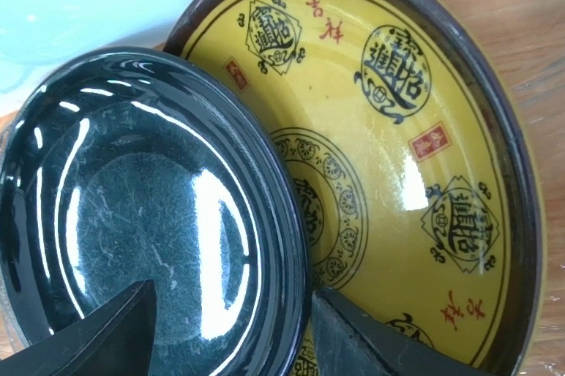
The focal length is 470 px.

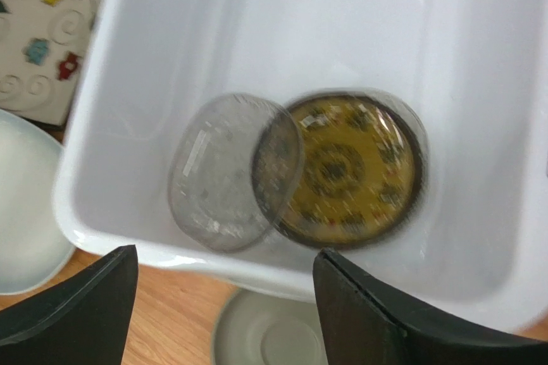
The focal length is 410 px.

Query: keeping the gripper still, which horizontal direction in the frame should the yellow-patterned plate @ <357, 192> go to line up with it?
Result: Left.
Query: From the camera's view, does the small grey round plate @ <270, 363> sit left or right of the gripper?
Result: Right.
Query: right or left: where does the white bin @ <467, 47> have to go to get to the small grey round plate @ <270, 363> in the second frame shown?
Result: Left.
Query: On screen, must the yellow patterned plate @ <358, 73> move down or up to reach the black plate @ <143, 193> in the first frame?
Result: Down.
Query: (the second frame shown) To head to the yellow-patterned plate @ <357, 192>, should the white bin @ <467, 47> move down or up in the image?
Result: Down.
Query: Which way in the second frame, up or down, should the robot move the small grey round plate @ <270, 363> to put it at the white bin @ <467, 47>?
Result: Up.
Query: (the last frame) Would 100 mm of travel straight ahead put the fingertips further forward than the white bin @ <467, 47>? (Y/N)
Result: N.
